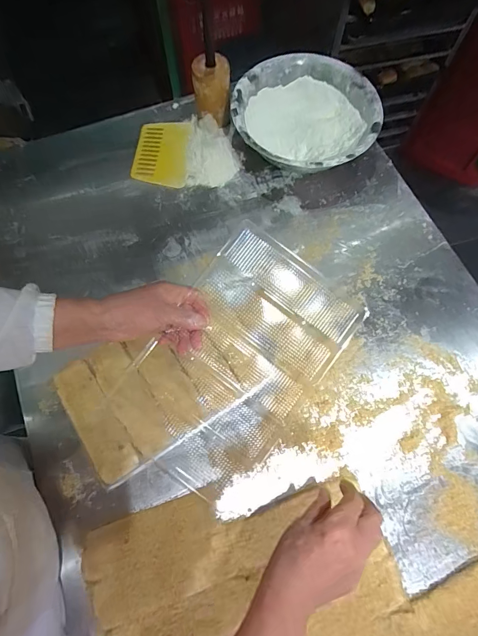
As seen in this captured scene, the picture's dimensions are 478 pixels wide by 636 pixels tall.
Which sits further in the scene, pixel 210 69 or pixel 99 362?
pixel 210 69

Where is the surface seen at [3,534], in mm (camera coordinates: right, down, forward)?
(-230, 213, 359)

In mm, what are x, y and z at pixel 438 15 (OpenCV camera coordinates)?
(632, -958, 1176)

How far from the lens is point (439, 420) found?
22.85 inches

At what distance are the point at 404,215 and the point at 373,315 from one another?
0.227 m

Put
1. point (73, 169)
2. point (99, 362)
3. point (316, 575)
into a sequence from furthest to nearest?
1. point (73, 169)
2. point (99, 362)
3. point (316, 575)

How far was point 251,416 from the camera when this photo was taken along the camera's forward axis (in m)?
0.570

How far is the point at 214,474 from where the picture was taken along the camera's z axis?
550 mm

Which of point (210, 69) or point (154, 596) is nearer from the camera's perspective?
point (154, 596)

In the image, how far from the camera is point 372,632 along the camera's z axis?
18.63 inches

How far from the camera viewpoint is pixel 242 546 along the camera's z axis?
50.8cm

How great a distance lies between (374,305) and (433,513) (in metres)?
0.331

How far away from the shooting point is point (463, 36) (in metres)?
1.244

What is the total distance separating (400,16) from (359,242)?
94.6 cm

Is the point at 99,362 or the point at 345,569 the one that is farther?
the point at 99,362

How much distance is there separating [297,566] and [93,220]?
0.666 meters

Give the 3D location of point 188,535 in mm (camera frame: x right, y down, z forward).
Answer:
(-70, 305, 512)

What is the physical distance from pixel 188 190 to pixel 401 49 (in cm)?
105.0

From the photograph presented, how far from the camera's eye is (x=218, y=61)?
68.1cm

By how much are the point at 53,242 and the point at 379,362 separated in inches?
24.36

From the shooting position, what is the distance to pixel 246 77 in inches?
28.89

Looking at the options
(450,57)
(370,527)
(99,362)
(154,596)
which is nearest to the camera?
(370,527)

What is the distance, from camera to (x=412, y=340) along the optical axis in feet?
2.054
